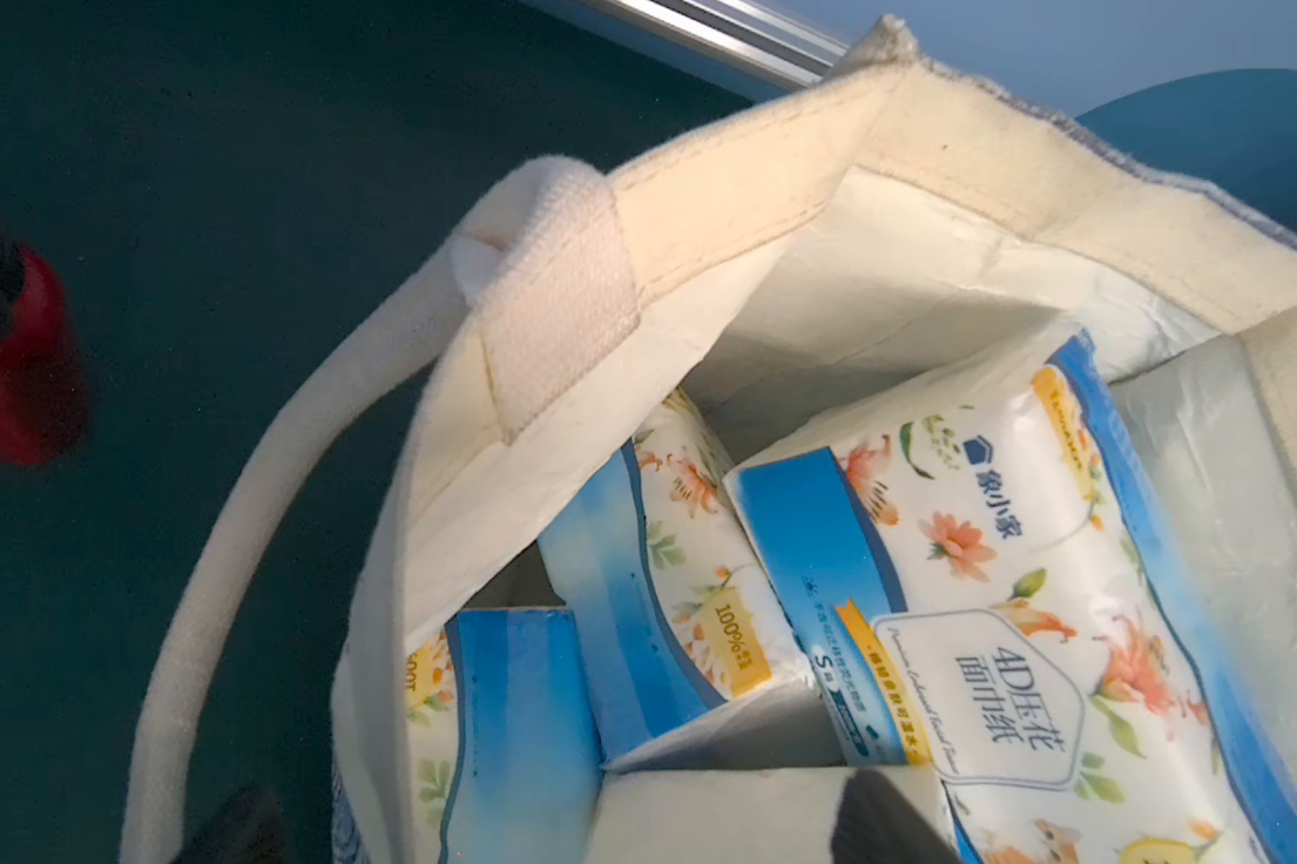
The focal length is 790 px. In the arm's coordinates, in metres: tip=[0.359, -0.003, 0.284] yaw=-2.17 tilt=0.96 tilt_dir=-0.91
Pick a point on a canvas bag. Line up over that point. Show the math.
Canvas bag: pixel (852, 252)
Going straight down, the gripper lands at: (296, 737)
Error right in the picture ~ 0.102 m
Error up in the picture ~ 0.112 m
Picture right, in the arm's axes = (cos(yaw), sin(yaw)) = (cos(-2.17), sin(-2.17)) = (-0.564, -0.826)
Picture up, in the arm's axes = (-sin(yaw), cos(yaw)) = (0.826, -0.564)
Move = error right * picture right + error up * picture up = 0.102 * (-0.564, -0.826) + 0.112 * (0.826, -0.564) = (0.035, -0.147) m
Goal = tip + move = (0.359, -0.003) + (0.035, -0.147) = (0.394, -0.150) m
Length of the move = sqrt(0.035**2 + (-0.147)**2) = 0.151 m
Lined up before the move (within 0.02 m)? 0.151 >= 0.02, so no
